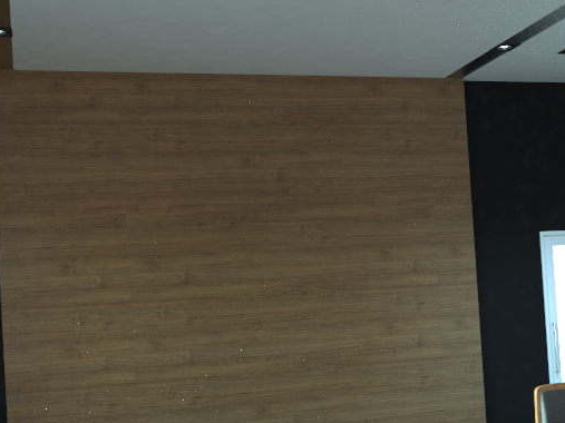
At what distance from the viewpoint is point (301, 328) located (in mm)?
9128

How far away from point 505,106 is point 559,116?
0.63 metres

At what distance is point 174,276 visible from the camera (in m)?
8.91

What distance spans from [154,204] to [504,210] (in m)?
3.51

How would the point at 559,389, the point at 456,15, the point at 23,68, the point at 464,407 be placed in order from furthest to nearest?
the point at 464,407 > the point at 23,68 > the point at 456,15 > the point at 559,389

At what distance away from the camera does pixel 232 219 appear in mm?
9097

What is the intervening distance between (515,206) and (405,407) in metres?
2.36

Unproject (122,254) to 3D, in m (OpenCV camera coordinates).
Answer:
(-1.40, 0.38, 8.82)

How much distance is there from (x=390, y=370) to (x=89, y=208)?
10.3 feet

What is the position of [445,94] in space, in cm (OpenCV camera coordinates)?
(161, -116, 977)

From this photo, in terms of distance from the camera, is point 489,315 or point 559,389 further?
point 489,315

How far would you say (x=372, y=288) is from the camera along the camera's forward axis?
9346 millimetres

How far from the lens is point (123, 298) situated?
28.8 feet

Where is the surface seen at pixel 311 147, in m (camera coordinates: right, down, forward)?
(0.28, -0.60, 9.36)

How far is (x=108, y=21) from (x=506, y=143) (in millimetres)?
4364

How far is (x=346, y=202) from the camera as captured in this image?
938 centimetres

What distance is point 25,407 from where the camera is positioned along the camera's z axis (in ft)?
27.8

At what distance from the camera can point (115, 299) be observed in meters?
8.75

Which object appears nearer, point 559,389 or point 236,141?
point 559,389

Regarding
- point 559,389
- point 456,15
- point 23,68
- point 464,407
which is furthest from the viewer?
point 464,407

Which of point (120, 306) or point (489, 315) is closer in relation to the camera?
point (120, 306)

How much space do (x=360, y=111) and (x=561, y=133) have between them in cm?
223

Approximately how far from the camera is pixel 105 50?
831 centimetres
